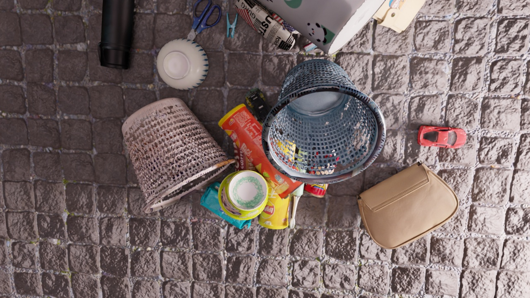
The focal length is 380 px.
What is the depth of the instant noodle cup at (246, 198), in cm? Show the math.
Edges: (218, 194), (268, 194)
Actual span across the line of sight ≈ 10.5 cm
Span in the image = 268 - 218 = 50 px
Depth = focal length * actual span / span in the image = 380 * 10.5 / 50 = 79.8 cm
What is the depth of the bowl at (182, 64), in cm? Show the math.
Edges: (156, 65), (208, 65)
Actual span across the line of sight ≈ 11.8 cm
Span in the image = 208 - 156 = 52 px
Depth = focal length * actual span / span in the image = 380 * 11.8 / 52 = 86.2 cm
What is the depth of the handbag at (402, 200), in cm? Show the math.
Edges: (365, 229), (448, 184)
Actual span across the line of sight ≈ 21.3 cm
Span in the image = sqrt((448 - 365)^2 + (229 - 184)^2) = 94 px
Depth = focal length * actual span / span in the image = 380 * 21.3 / 94 = 86.1 cm
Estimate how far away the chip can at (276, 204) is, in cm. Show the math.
Edges: (267, 179), (268, 228)
Actual span across the line of sight ≈ 11.6 cm
Span in the image = sqrt((268 - 267)^2 + (228 - 179)^2) = 49 px
Depth = focal length * actual span / span in the image = 380 * 11.6 / 49 = 90.0 cm
